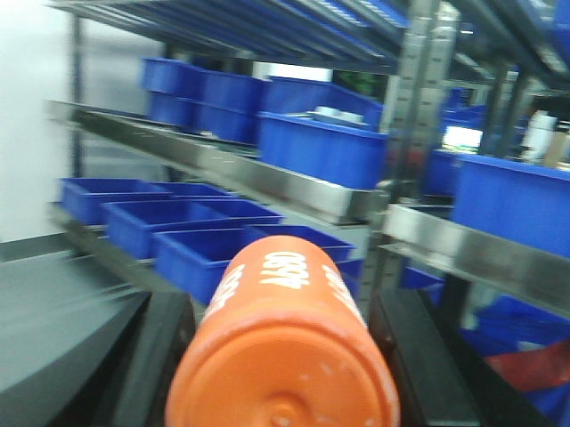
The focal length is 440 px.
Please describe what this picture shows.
The picture shows a rounded orange object with white markings held between dark gripper fingers, in front of metal shelving that holds numerous blue bins.
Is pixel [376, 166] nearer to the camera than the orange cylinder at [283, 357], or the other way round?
the orange cylinder at [283, 357]
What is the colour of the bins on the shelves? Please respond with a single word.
Blue
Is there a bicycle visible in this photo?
No, there is not.
